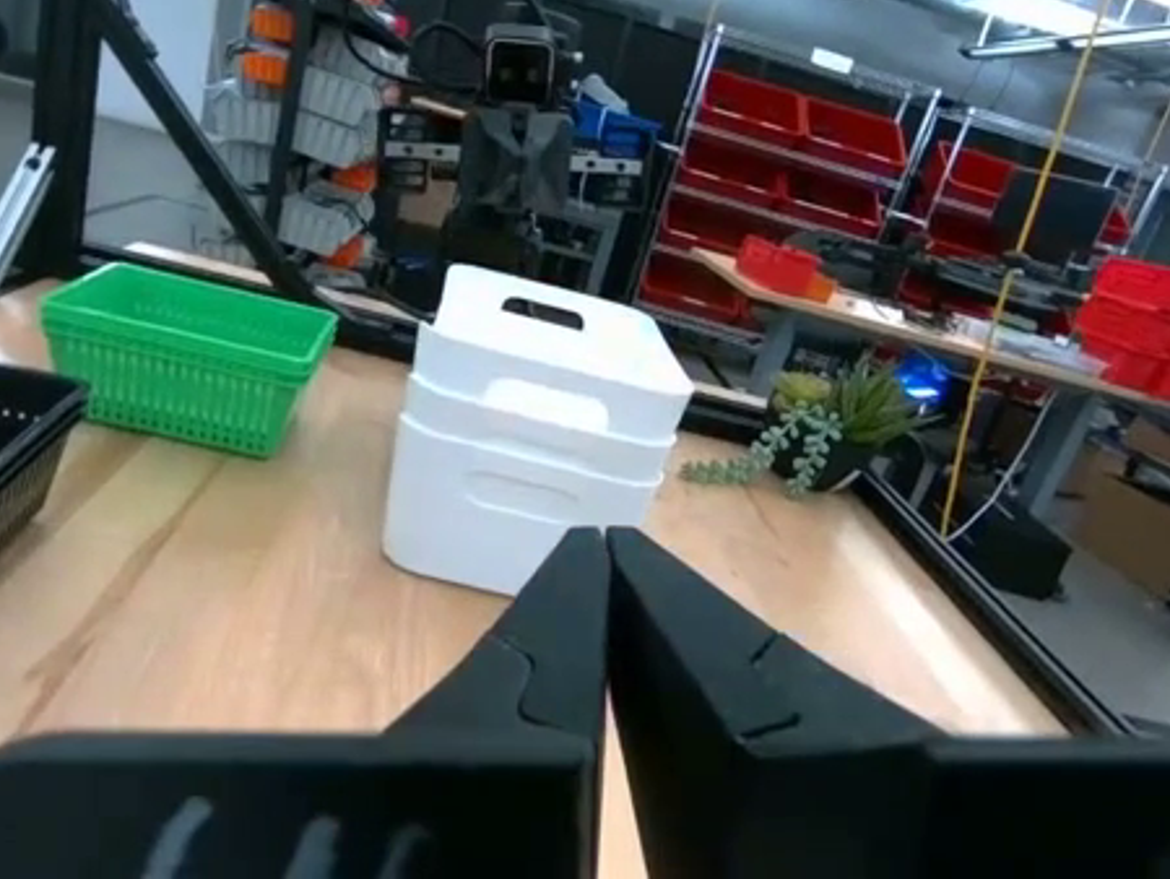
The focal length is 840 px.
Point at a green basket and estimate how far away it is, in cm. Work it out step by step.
Location: (193, 354)
Endpoints: (45, 328), (302, 385)
Apparent size = sqrt((302 - 45)^2 + (385 - 328)^2) = 263 px
Physical size: about 13.9 cm
Distance from the camera = focal length * physical size / apparent size = 840 * 13.9 / 263 = 44.4 cm
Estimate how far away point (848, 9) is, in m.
4.296
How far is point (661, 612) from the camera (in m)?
0.080
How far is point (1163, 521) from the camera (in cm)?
287.6
